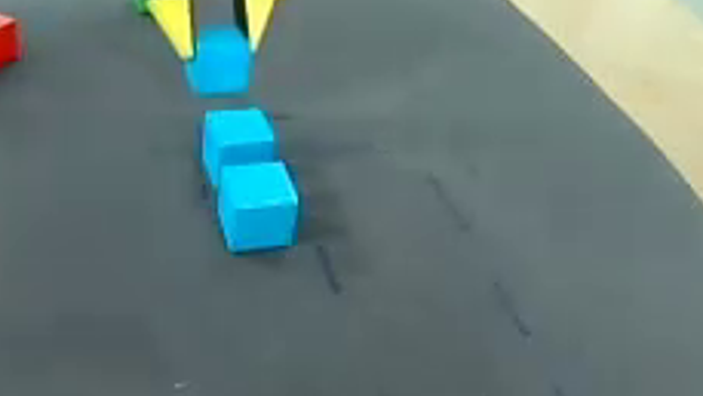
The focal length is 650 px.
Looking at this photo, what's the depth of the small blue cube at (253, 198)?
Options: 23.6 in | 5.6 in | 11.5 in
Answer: 11.5 in
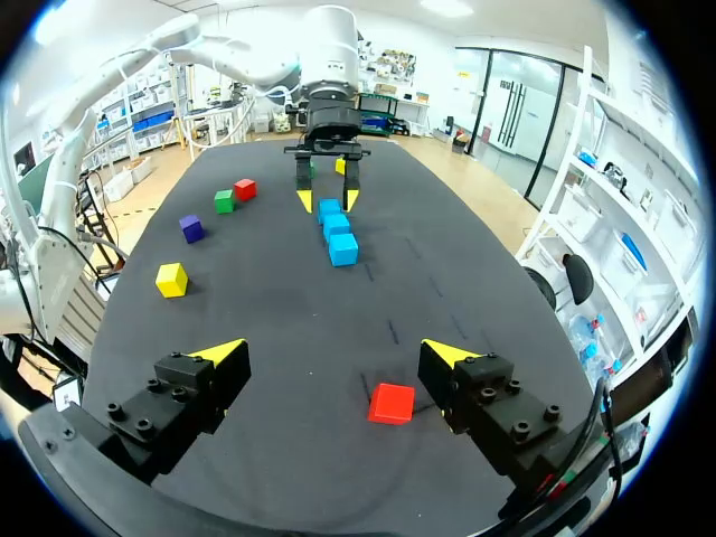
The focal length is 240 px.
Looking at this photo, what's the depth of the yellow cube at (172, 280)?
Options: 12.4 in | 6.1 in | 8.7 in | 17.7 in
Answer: 8.7 in
